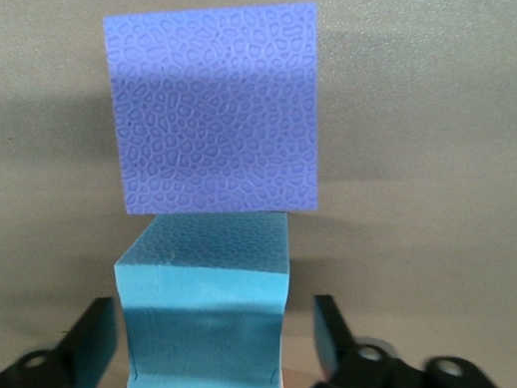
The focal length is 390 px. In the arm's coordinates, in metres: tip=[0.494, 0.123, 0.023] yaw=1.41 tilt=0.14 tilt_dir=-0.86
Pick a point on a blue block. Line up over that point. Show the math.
Blue block: pixel (205, 315)
Spot straight below the gripper: (215, 312)
Offset right in the image: about 0.003 m
Offset up in the image: about 0.024 m
Image right, in the arm's axes = (cos(yaw), sin(yaw)) = (cos(1.41), sin(1.41)) = (0.160, 0.987)
Image up, in the arm's axes = (-sin(yaw), cos(yaw)) = (-0.987, 0.160)
Move = offset right * image right + offset up * image up = 0.003 * (0.160, 0.987) + 0.024 * (-0.987, 0.160) = (-0.023, 0.007) m
Goal = tip + move = (0.494, 0.123) + (-0.023, 0.007) = (0.471, 0.130) m
Length of the move = sqrt((-0.023)^2 + 0.007^2) = 0.024 m
Lined up before the move (within 0.02 m)? 0.024 >= 0.02, so no
